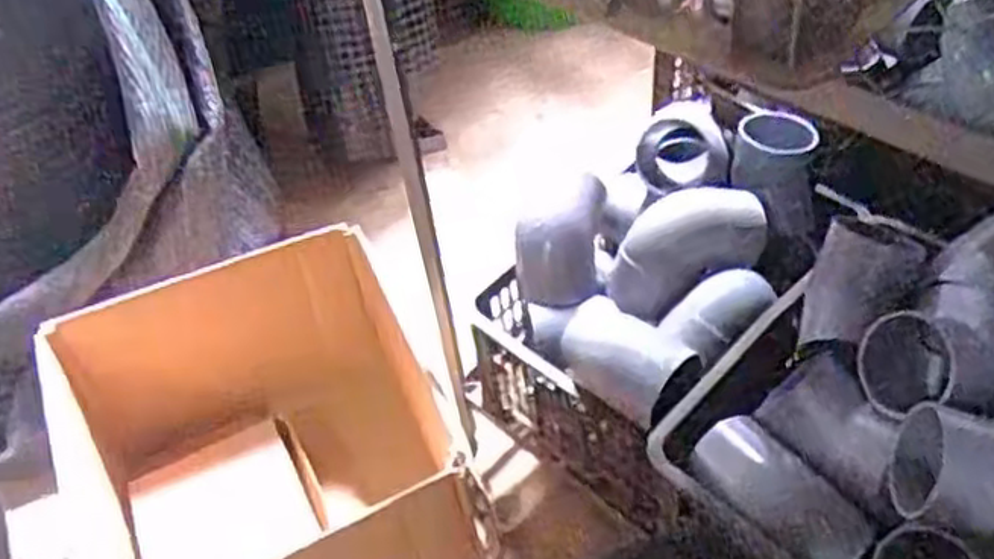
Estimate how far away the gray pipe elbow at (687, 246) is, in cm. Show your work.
Edges: (606, 294), (762, 204)
Physical size ~ 21.1 cm
Size in the image = sqrt((762 - 606)**2 + (294 - 204)**2) = 180 px
Focal length ~ 960 px
Depth = focal length * physical size / size in the image = 960 * 21.1 / 180 = 112.5 cm
